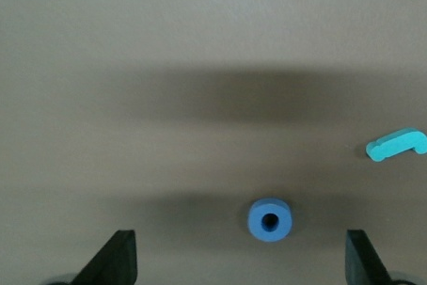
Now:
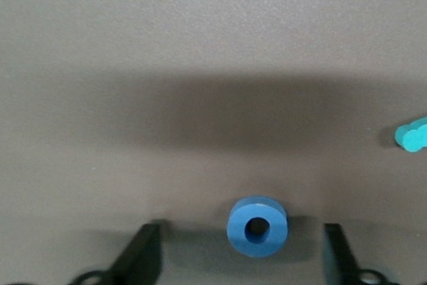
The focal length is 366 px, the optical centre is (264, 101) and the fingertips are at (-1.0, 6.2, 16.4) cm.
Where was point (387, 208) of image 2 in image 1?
[363, 201]
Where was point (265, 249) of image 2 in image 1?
[276, 235]
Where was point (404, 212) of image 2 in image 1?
[376, 203]
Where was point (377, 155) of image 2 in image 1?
[354, 164]
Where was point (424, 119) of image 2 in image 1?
[386, 137]
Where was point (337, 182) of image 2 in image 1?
[325, 183]
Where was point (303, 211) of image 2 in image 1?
[302, 206]
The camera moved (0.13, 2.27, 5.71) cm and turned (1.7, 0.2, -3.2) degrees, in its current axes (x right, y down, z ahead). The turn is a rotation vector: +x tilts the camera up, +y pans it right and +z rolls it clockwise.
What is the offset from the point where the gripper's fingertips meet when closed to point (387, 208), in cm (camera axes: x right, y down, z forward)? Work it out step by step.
Match in image 1: (363, 201)
Lens distortion: small
Without the rotation = (363, 201) rotated by (-1.7, -0.2, 3.2) degrees = (356, 218)
Parallax in x = 356 - 387 = -31 px
Pixels from centre = 356 - 264 = 92 px
Depth = (focal length * move right - pixels from centre * move ahead) / parallax = (366 * 0.13 - 92 * 5.71) / (-31) = (47.58 - 525.32) / (-31) = -477.74 / (-31) = 15.4 cm
Right of the camera = (x - centre x) * depth / focal length = (387 - 264) * 15.4 / 366 = 5.2 cm
Down from the camera = (y - centre y) * depth / focal length = (208 - 101) * 15.4 / 366 = 4.5 cm
From the fingertips = (right, down, depth) - fingertips = (5.2, 4.5, 15.4) - (-1.0, 6.2, 16.4) = (6.2, -1.7, -1.0) cm
If I closed now, would that point be between the fingertips? no
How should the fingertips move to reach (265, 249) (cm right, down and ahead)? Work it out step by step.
Match in image 1: (276, 235)
Lens distortion: small
Without the rotation = (276, 235) rotated by (-1.7, -0.2, 3.2) degrees = (267, 248)
Parallax in x = 267 - 265 = 2 px, too small to triangulate
Depth by eye ~ 15.4 cm
Right of the camera = (x - centre x) * depth / focal length = (265 - 264) * 15.4 / 366 = 0.0 cm
Down from the camera = (y - centre y) * depth / focal length = (249 - 101) * 15.4 / 366 = 6.2 cm
From the fingertips = (right, down, depth) - fingertips = (0.0, 6.2, 15.4) - (-1.0, 6.2, 16.4) = (1.0, 0.0, -1.0) cm
If I closed now, would that point be between the fingertips? yes
